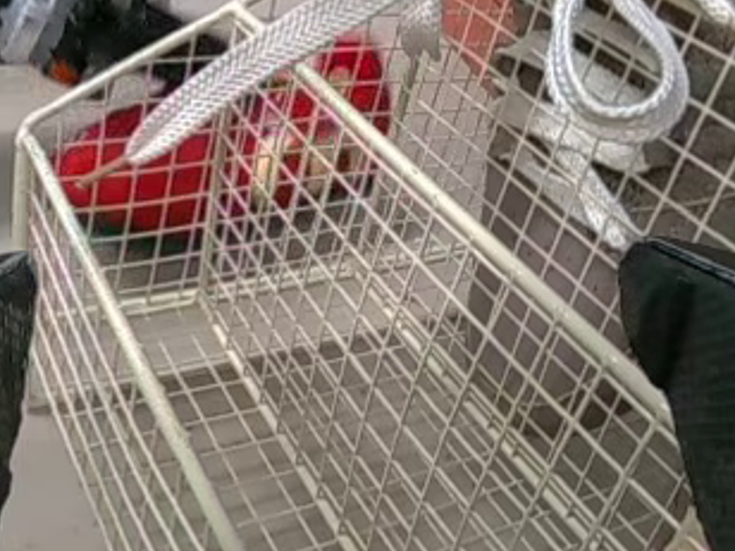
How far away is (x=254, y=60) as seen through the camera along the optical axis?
225 mm

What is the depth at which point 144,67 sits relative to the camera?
0.27 metres

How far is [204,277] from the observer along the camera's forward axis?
36.6 centimetres

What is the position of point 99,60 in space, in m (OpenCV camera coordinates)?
(-0.112, -0.088, 0.369)

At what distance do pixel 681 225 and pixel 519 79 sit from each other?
0.06 meters

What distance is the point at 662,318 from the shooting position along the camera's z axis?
0.322 ft

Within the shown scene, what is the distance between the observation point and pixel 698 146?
0.23 meters

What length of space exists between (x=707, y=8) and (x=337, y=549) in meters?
0.19

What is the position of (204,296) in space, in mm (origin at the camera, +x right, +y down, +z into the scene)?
(-66, 9, 371)

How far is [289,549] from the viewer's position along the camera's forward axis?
0.29 meters

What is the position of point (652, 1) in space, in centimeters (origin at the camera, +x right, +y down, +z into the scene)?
(7.0, -6.8, 23.2)

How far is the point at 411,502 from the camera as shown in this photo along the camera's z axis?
31.5cm

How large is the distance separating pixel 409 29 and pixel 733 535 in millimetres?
187

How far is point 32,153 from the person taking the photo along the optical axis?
0.23 metres

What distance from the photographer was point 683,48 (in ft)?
0.73
